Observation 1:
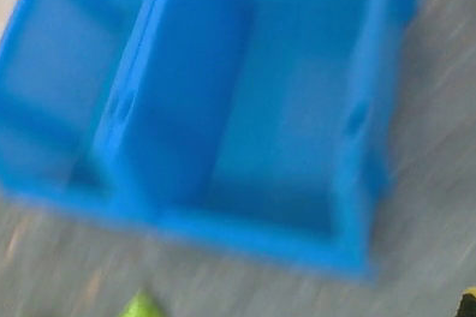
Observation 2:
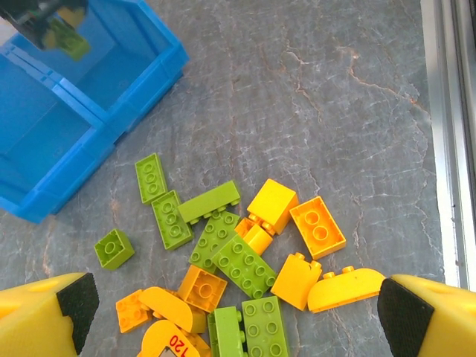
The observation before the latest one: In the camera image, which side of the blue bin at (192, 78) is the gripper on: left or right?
right
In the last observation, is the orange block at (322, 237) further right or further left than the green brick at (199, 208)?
right
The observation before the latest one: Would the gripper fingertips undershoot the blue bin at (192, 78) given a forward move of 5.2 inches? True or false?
true
